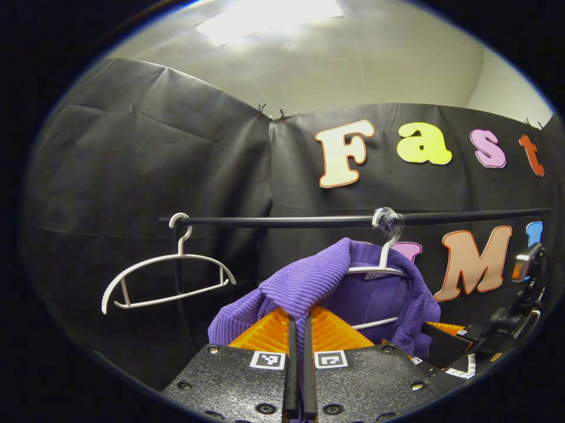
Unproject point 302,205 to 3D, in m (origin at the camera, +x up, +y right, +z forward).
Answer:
(0.024, 0.077, 0.712)

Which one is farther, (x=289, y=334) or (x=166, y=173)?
(x=166, y=173)

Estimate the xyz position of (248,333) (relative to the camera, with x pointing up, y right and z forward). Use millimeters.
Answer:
(-82, -23, 88)

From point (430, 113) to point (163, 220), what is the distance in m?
1.027

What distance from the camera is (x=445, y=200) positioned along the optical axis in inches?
18.25

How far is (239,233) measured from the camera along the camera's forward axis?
2.155ft

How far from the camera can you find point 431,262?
0.453 metres

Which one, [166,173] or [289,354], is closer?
[289,354]

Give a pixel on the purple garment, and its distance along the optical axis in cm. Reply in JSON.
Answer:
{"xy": [331, 288], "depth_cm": 13.3}

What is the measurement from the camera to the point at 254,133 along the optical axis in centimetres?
75.9

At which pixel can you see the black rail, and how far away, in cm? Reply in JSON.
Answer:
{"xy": [301, 220], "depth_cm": 24.8}

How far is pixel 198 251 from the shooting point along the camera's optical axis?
20.28 inches

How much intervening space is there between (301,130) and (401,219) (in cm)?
73.8

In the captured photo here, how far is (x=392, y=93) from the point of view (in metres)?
0.996

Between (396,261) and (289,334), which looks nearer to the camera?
(289,334)

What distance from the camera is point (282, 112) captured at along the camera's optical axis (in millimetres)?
882

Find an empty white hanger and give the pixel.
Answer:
(166, 280)

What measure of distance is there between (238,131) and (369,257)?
70.4 cm

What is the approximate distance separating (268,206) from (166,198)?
0.406m

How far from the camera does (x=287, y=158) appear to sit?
2.589 ft
